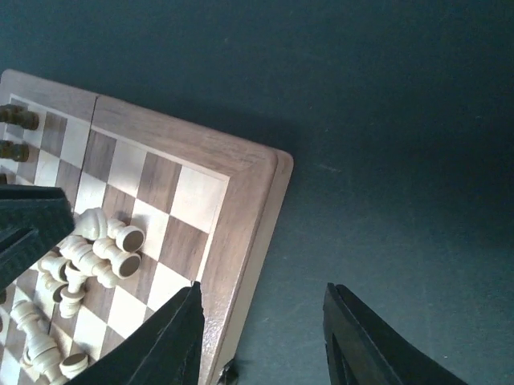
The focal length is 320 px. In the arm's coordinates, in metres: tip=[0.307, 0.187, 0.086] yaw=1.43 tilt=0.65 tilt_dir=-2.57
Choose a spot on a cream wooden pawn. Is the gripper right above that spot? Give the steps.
Cream wooden pawn: at (125, 262)
Going straight down, the gripper lands at: (329, 259)
Gap right in the image ≈ -0.113 m
Gap up in the image ≈ -0.006 m
Image right, in the arm's axes = (cos(yaw), sin(yaw)) = (cos(1.43), sin(1.43)) = (0.140, 0.990)
Image up, in the arm's axes = (-sin(yaw), cos(yaw)) = (-0.990, 0.140)
Move = gap right × image right + gap up × image up = -0.113 × (0.140, 0.990) + (-0.006) × (-0.990, 0.140) = (-0.010, -0.113) m
New position = tip + move = (0.307, 0.187) + (-0.010, -0.113) = (0.297, 0.074) m
Length of the move = √((-0.010)² + (-0.113)²) = 0.113 m
Lined up (within 0.02 m)? 0.113 ≥ 0.02, so no
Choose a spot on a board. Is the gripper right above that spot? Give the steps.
Board: at (202, 188)
Going straight down, the gripper lands at: (329, 259)
Gap right in the image ≈ -0.063 m
Gap up in the image ≈ 0.038 m
Image right, in the arm's axes = (cos(yaw), sin(yaw)) = (cos(1.43), sin(1.43)) = (0.140, 0.990)
Image up, in the arm's axes = (-sin(yaw), cos(yaw)) = (-0.990, 0.140)
Move = gap right × image right + gap up × image up = -0.063 × (0.140, 0.990) + 0.038 × (-0.990, 0.140) = (-0.046, -0.057) m
New position = tip + move = (0.307, 0.187) + (-0.046, -0.057) = (0.261, 0.130) m
Length of the move = √((-0.046)² + (-0.057)²) = 0.073 m
Lined up (within 0.02 m)? 0.073 ≥ 0.02, so no
